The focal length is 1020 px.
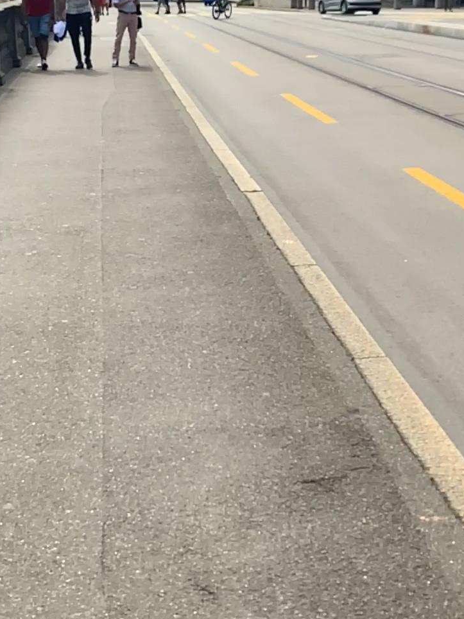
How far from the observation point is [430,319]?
473 cm

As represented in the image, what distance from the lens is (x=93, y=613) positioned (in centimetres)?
248

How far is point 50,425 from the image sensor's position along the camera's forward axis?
11.3 feet

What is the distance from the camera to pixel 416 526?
2.88 m

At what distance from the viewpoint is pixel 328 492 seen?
10.1 feet

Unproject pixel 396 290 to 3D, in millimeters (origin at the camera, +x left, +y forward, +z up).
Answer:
(-804, 5026, 94)

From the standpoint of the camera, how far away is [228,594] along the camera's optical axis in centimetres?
257

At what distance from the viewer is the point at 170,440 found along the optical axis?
11.1 feet

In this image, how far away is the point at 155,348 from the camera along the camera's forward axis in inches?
163

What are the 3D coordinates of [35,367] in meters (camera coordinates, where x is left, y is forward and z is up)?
(0.75, 3.91, -0.22)

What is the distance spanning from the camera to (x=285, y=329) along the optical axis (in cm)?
440
